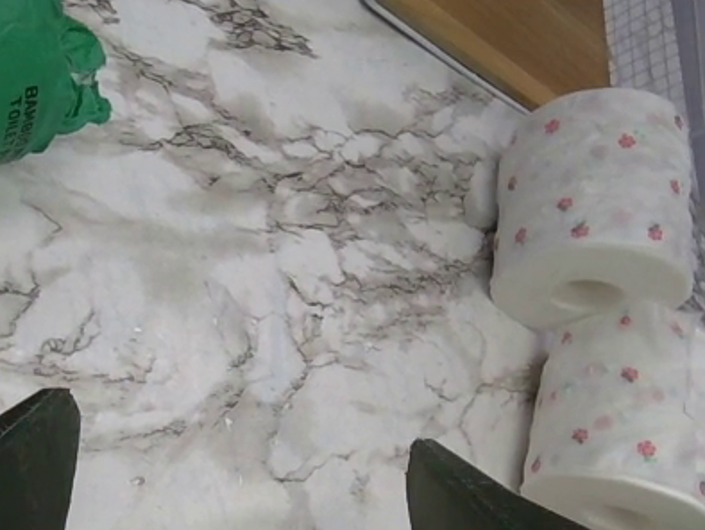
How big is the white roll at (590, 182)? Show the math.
Actual span ≈ 13.3 cm
Opposite edges: (589, 92), (593, 312)
Apparent span = √((593 - 589)² + (312 - 92)²) = 220 px
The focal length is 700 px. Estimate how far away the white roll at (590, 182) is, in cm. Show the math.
Distance = focal length · actual span / apparent span = 700 · 13.3 / 220 = 42.3 cm
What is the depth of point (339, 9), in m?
0.404
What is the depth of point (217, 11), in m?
0.345
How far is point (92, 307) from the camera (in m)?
0.280
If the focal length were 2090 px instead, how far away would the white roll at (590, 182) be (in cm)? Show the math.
Distance = focal length · actual span / apparent span = 2090 · 13.3 / 220 = 126.3 cm
